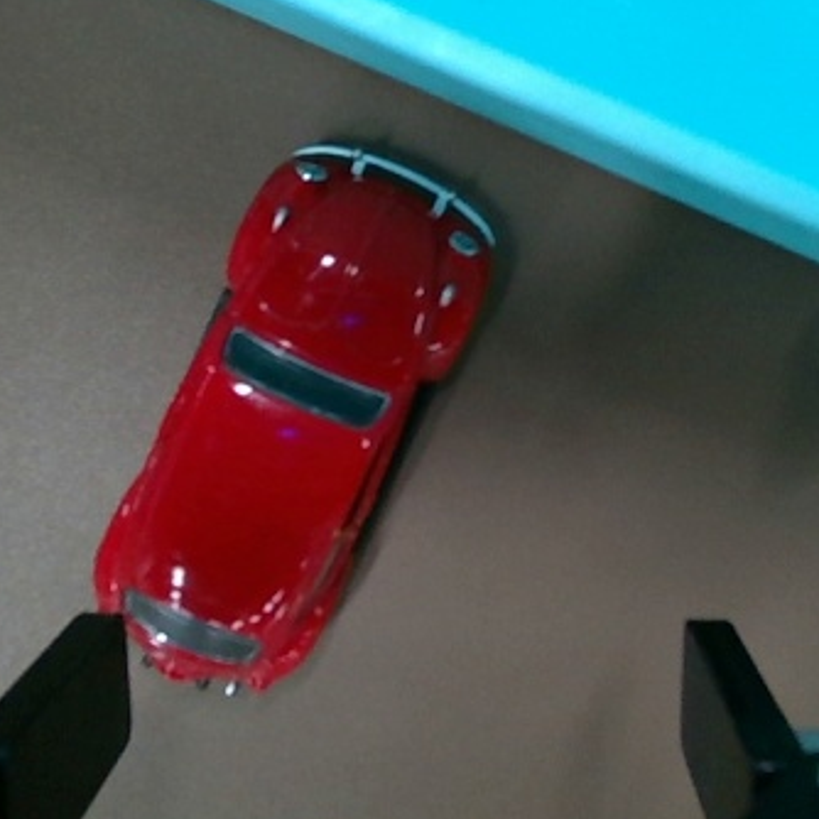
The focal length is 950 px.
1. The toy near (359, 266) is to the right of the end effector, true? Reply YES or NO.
NO
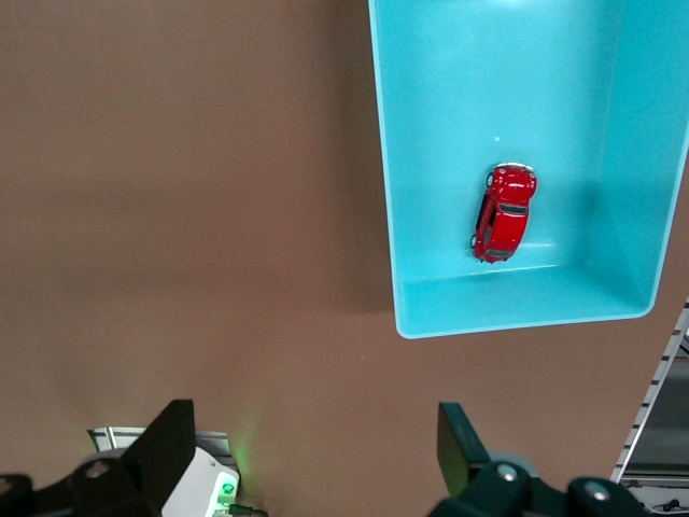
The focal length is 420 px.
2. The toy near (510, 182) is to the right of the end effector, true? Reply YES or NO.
YES
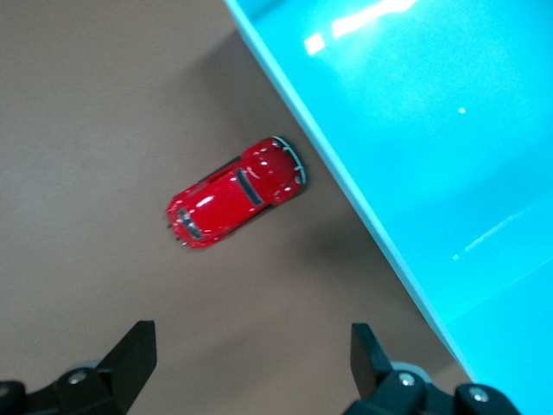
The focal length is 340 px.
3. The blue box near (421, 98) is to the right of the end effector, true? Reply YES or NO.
YES
